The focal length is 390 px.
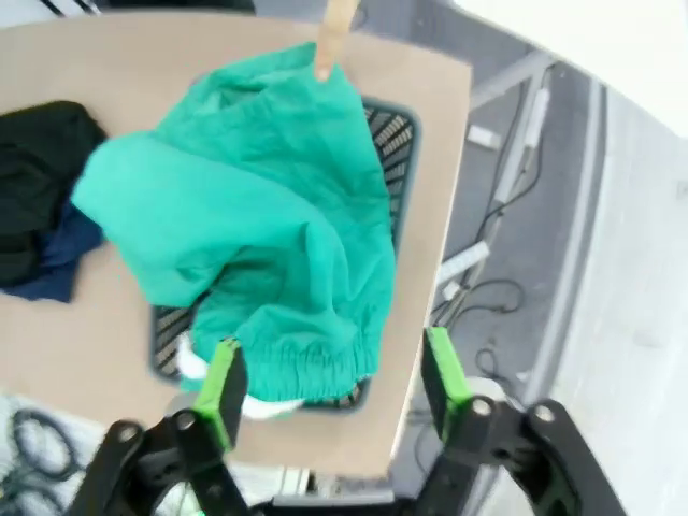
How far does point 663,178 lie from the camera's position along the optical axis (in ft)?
3.367

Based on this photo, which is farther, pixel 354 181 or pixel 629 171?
pixel 629 171

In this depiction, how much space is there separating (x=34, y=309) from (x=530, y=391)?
1.722 metres

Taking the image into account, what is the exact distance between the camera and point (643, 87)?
50.5 cm

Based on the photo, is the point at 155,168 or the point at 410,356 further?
the point at 410,356

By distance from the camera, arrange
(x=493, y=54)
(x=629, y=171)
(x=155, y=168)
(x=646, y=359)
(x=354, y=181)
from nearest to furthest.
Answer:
(x=155, y=168) < (x=354, y=181) < (x=646, y=359) < (x=629, y=171) < (x=493, y=54)

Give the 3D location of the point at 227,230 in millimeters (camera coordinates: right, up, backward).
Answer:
(-67, 22, -219)

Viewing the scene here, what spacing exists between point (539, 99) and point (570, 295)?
0.824m

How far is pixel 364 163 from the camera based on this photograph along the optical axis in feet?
1.172

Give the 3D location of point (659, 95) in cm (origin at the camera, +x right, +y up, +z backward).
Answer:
(59.6, 32.8, -51.0)

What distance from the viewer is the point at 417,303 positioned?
0.495 meters

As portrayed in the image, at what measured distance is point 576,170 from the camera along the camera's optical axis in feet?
4.743

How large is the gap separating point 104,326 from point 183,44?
15.19 inches

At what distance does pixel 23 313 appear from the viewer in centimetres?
43.7

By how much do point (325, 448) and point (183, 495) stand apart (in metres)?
0.332

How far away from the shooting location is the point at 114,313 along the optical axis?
45.4cm

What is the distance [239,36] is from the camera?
16.83 inches

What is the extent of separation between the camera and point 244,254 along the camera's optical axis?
0.274 metres

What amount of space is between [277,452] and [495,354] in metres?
1.213

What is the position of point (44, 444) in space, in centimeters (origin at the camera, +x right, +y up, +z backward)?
(-63.7, -37.4, -59.3)

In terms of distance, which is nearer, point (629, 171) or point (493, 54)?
point (629, 171)

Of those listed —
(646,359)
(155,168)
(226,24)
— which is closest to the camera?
(155,168)

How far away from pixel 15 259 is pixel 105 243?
0.141 metres
